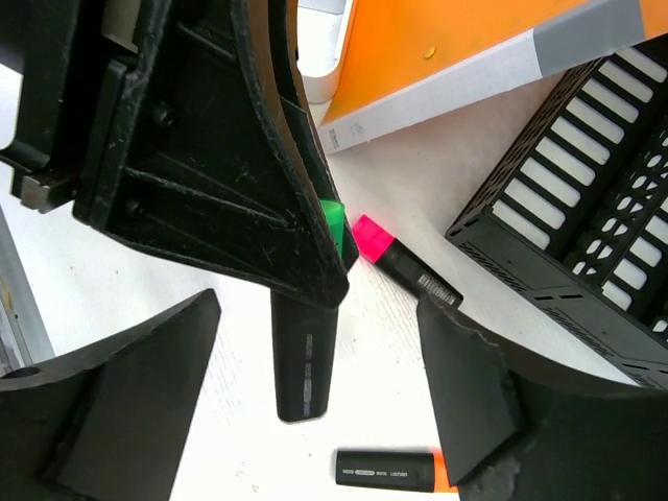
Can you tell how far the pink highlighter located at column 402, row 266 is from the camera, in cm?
32.0
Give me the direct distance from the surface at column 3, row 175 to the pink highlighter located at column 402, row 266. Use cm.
34.3
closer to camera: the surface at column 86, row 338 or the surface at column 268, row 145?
surface at column 268, row 145
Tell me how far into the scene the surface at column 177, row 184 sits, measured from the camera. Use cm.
11.6
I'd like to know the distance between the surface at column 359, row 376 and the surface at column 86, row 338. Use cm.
22.1
